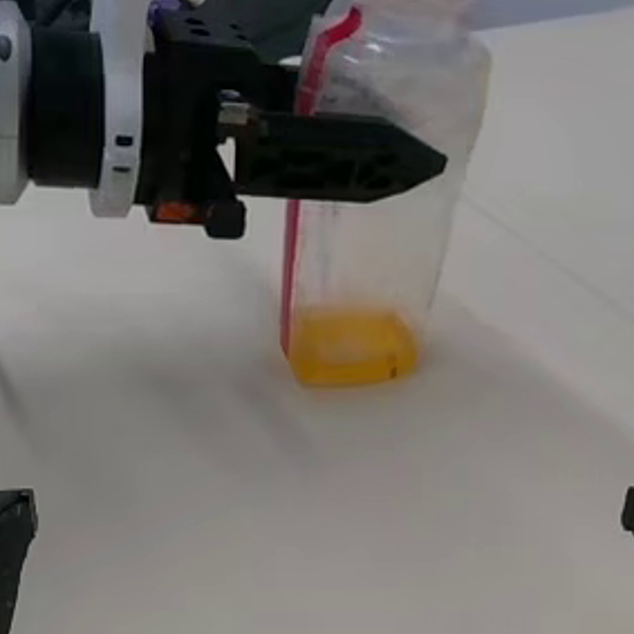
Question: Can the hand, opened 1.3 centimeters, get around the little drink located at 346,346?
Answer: no

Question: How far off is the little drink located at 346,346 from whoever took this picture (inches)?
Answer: 13.8 inches

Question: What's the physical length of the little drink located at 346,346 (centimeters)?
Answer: 5.2 centimeters

